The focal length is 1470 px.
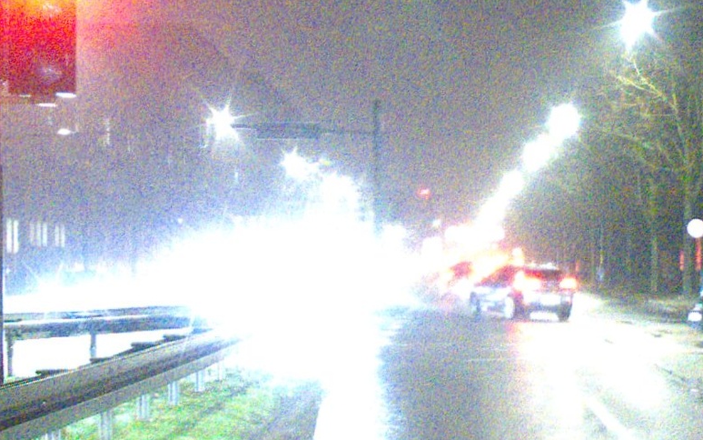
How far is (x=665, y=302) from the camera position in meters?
54.9

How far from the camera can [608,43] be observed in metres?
57.9

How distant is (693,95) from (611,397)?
4255cm

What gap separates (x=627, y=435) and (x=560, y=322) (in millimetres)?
27376

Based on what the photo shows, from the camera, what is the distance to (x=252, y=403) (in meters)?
14.2

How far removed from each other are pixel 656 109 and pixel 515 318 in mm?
17627

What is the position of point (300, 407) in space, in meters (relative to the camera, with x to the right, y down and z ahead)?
(-0.53, 1.86, 15.31)

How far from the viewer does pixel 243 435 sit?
12.1 metres

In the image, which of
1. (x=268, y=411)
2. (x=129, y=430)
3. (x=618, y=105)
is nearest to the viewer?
(x=129, y=430)

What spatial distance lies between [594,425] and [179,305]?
6.86 meters

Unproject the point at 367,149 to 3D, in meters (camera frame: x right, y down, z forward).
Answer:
(0.46, -1.92, 42.18)

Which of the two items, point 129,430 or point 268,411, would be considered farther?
point 268,411

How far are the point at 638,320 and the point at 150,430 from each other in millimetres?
42268

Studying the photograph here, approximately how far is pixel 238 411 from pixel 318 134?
32.6 meters

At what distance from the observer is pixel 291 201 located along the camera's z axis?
42312 millimetres

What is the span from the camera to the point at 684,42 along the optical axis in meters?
55.4

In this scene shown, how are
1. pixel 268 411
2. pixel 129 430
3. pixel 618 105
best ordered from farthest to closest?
pixel 618 105 > pixel 268 411 > pixel 129 430

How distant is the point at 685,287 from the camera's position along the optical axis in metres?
52.0

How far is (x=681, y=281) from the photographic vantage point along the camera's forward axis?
171 ft

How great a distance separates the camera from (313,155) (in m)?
42.2

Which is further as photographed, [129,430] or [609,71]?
[609,71]

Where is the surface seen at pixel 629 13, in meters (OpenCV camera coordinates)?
(10.06, -7.14, 52.60)
